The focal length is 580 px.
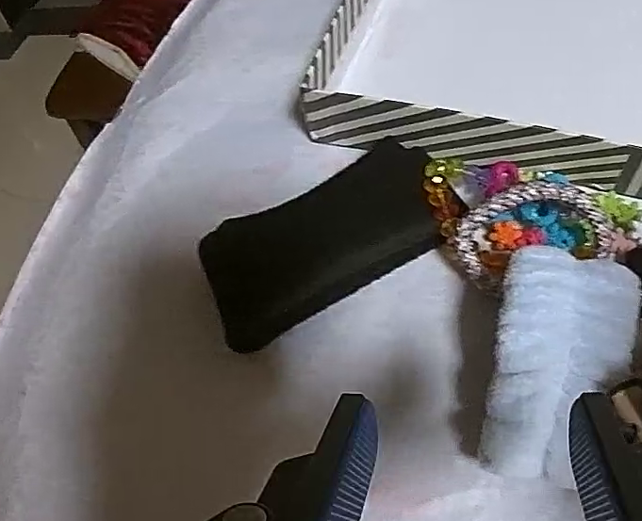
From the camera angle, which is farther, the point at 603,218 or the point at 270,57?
the point at 270,57

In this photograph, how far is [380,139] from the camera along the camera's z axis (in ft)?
0.864

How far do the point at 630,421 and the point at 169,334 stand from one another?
0.186m

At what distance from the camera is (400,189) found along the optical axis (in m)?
0.232

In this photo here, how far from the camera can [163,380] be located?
23.7 centimetres

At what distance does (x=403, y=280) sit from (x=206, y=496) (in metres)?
0.120

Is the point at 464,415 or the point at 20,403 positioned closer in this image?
the point at 464,415

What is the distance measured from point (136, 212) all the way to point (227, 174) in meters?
0.051

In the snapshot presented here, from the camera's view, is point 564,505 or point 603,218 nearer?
point 564,505

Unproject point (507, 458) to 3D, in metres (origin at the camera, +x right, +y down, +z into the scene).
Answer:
(0.059, 0.066, 0.175)

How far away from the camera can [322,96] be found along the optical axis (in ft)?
0.822

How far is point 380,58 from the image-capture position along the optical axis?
0.999ft

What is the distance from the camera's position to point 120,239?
10.85 inches

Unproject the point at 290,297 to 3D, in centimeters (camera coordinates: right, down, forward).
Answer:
(-1.2, 1.4, 22.0)

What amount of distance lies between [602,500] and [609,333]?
10.8cm

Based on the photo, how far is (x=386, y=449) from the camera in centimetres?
20.8

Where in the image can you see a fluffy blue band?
(551, 354)

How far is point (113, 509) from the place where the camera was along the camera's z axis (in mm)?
214
